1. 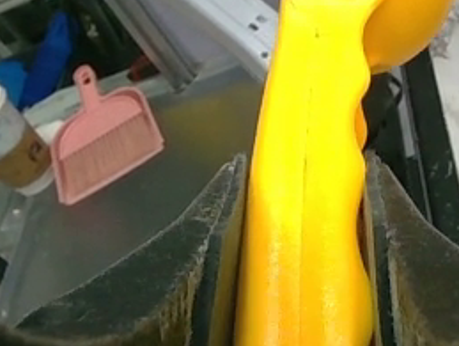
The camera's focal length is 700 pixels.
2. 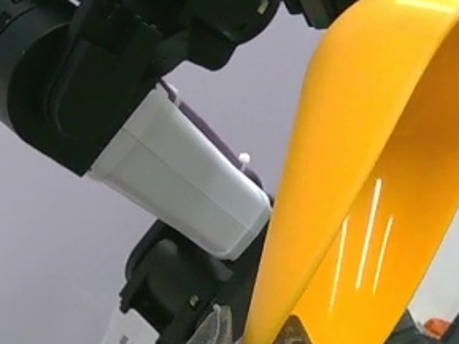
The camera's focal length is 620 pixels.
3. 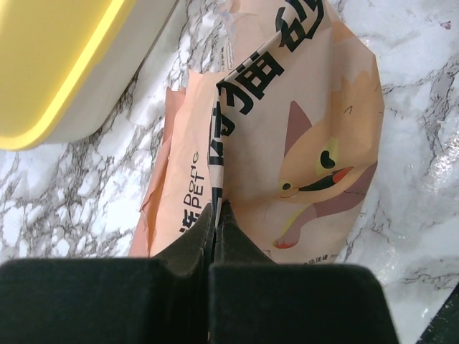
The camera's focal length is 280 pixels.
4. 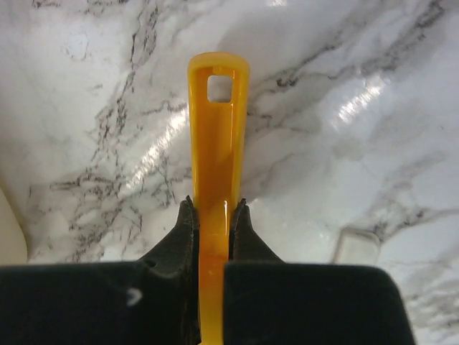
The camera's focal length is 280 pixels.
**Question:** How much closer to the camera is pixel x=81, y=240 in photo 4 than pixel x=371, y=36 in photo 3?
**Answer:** 65 mm

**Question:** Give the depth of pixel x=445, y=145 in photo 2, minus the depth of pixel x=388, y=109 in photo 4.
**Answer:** 32 mm

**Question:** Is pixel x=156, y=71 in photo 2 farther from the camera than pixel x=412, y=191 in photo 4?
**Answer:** yes

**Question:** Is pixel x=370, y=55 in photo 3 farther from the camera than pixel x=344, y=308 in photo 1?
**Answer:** yes

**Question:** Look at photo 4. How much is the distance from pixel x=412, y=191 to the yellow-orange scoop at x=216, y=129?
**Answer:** 108 mm

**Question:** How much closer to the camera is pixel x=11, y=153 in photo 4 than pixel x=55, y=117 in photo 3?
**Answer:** 95 mm

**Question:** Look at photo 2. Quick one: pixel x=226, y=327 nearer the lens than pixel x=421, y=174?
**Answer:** yes

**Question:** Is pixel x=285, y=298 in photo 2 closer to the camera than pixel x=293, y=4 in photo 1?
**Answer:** yes

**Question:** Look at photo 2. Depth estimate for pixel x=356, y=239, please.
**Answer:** 163 mm

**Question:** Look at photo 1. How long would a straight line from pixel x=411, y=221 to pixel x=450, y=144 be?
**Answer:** 588 mm

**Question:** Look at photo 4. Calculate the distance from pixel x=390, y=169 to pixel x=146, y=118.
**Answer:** 127 mm

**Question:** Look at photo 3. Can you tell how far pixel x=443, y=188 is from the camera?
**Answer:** 226 mm

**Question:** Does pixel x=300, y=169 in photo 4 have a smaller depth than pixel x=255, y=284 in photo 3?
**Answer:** no

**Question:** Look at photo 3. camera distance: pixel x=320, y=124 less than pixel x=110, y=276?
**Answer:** no

